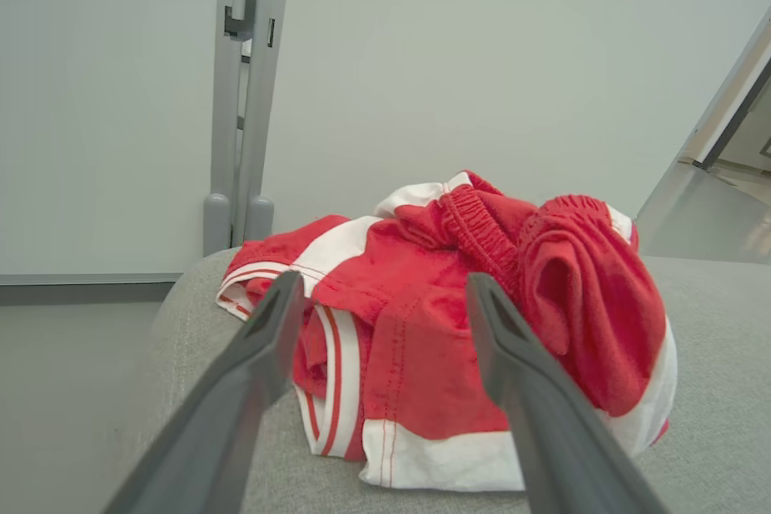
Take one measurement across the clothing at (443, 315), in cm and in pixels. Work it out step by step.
Actual size: about 17.3 cm
Edge pixels: (404, 188), (498, 489)
Size in the image = sqrt((498 - 404)^2 + (489 - 188)^2) = 315 px
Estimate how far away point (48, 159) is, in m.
0.538
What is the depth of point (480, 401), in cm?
18.8
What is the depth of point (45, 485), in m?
0.460
